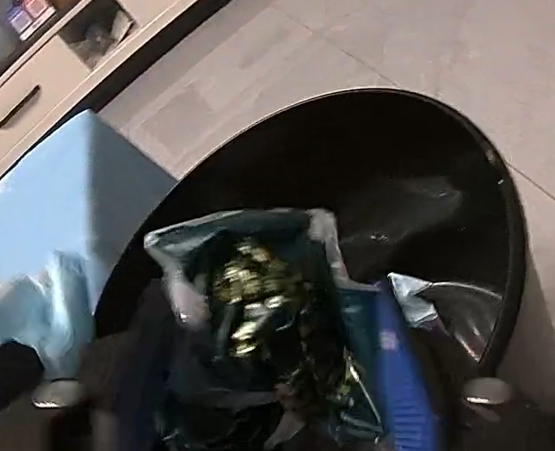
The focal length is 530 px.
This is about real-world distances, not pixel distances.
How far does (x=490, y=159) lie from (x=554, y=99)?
0.66 m

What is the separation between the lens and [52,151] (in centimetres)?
51.8

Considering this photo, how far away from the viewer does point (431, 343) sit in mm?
98

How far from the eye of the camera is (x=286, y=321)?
0.12 metres

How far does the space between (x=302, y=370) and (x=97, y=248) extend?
10.38 inches

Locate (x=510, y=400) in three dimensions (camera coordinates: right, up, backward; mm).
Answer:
(38, -30, -79)

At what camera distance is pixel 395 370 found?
3.81 inches

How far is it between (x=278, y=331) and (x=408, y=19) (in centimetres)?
111.1

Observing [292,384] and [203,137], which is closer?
[292,384]

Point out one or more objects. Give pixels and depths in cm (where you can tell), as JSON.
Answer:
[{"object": "bin", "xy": [457, 151], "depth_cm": 22.2}, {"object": "silvery wrapper", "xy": [416, 298]}, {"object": "dark green foil wrapper", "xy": [267, 314], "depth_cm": 12.3}]

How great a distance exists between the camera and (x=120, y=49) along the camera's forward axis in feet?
5.78

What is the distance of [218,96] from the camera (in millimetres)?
1383

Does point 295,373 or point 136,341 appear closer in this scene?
point 136,341

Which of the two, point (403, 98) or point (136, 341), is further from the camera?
point (403, 98)

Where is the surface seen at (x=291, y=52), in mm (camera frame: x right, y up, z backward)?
(35, 439, -1304)

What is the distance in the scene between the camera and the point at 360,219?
0.32 m

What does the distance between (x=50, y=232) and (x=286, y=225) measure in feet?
1.06

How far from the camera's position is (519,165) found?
69.4 centimetres
